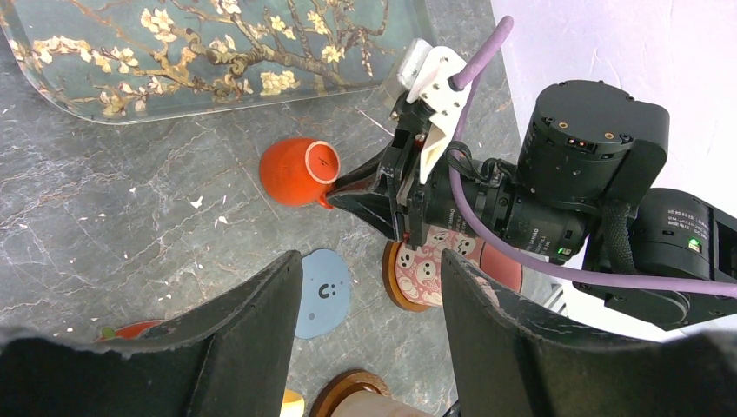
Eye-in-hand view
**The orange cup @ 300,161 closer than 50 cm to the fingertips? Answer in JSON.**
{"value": true}

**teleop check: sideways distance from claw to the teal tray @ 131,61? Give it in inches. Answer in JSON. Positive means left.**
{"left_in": 7.0}

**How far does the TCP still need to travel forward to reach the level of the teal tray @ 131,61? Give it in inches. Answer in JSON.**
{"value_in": 7.2}

